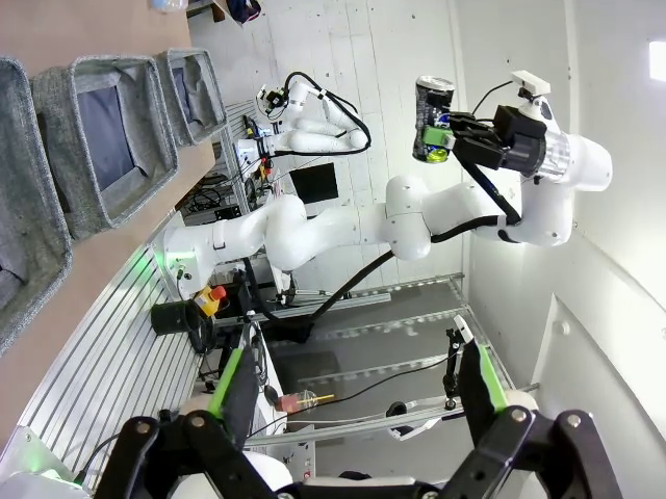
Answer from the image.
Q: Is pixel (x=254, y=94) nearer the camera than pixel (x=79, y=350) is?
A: No
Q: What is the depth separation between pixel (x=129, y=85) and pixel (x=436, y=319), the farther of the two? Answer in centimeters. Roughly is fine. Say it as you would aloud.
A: Three hundred twenty-seven centimetres
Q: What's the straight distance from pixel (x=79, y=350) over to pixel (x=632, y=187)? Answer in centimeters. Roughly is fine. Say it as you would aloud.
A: Two hundred twenty-four centimetres
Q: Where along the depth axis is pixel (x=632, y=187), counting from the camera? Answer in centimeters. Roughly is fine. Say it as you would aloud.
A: One hundred forty-nine centimetres
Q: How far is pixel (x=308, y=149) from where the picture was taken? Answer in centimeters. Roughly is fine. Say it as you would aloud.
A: Two hundred five centimetres
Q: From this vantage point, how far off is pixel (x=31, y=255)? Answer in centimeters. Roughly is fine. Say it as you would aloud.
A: Thirty centimetres
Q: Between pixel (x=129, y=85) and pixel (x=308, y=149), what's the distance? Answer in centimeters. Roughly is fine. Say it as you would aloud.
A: One hundred fifty-four centimetres
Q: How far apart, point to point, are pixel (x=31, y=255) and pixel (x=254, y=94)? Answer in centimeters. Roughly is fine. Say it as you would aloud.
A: Three hundred forty-five centimetres
